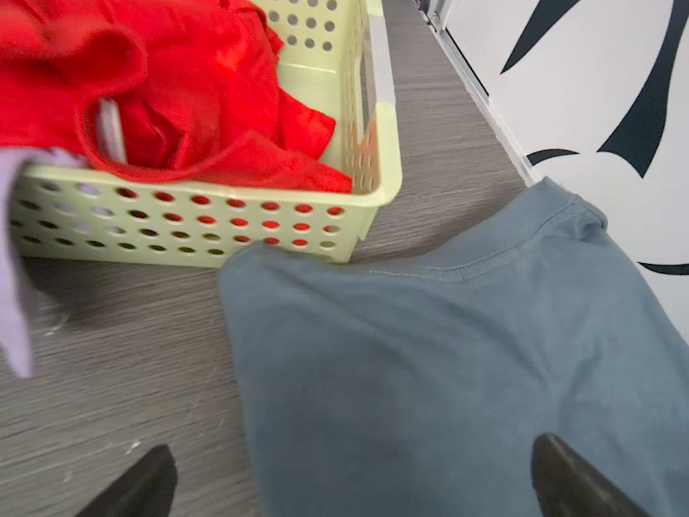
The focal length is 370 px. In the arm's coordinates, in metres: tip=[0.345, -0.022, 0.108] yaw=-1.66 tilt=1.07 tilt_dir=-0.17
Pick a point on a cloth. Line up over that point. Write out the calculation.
Cloth: at (406, 368)
Going straight down, the gripper lands at: (330, 475)
Offset right in the picture ≈ 0.041 m
Offset up in the picture ≈ 0.048 m
Picture right, in the arm's axes = (cos(yaw), sin(yaw)) = (cos(-1.66), sin(-1.66)) = (-0.089, -0.996)
Picture up, in the arm's axes = (-sin(yaw), cos(yaw)) = (0.996, -0.089)
Move = offset right * picture right + offset up * picture up = 0.041 * (-0.089, -0.996) + 0.048 * (0.996, -0.089) = (0.044, -0.045) m
Goal = tip + move = (0.345, -0.022) + (0.044, -0.045) = (0.389, -0.067) m
Distance to move = sqrt(0.044^2 + (-0.045)^2) = 0.063 m
Already lined up (within 0.02 m)? 0.063 >= 0.02, so no
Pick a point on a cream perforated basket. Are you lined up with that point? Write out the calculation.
Cream perforated basket: at (80, 215)
Going straight down, the gripper lands at: (330, 475)
Offset right in the picture ≈ -0.114 m
Offset up in the picture ≈ 0.089 m
Picture right, in the arm's axes = (cos(yaw), sin(yaw)) = (cos(-1.66), sin(-1.66)) = (-0.089, -0.996)
Picture up, in the arm's axes = (-sin(yaw), cos(yaw)) = (0.996, -0.089)
Move = offset right * picture right + offset up * picture up = -0.114 * (-0.089, -0.996) + 0.089 * (0.996, -0.089) = (0.099, 0.106) m
Goal = tip + move = (0.345, -0.022) + (0.099, 0.106) = (0.444, 0.084) m
Distance to move = sqrt(0.099^2 + 0.106^2) = 0.145 m
Lined up (within 0.02 m)? 0.145 >= 0.02, so no
